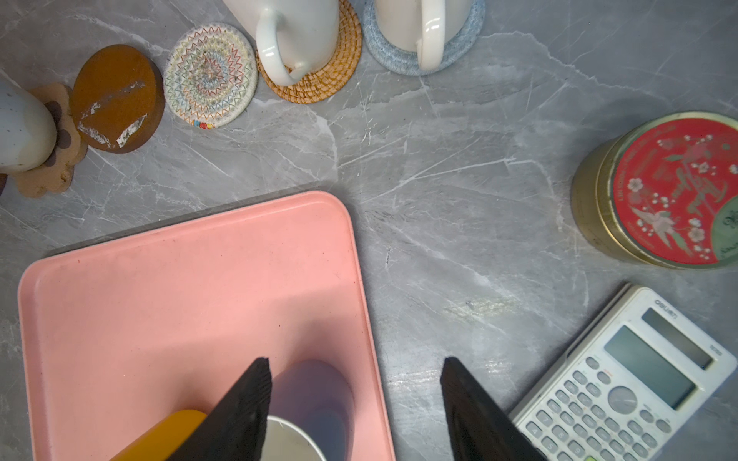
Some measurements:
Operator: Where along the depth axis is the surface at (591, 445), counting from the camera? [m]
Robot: About 0.191 m
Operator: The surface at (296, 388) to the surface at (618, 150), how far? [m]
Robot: About 0.272 m
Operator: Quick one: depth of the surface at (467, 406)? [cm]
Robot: About 7.4 cm
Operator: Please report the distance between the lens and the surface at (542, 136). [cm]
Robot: About 22.0 cm
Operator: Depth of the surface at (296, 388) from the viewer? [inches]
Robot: About 7.3 in
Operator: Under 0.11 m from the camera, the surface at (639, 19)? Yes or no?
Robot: No
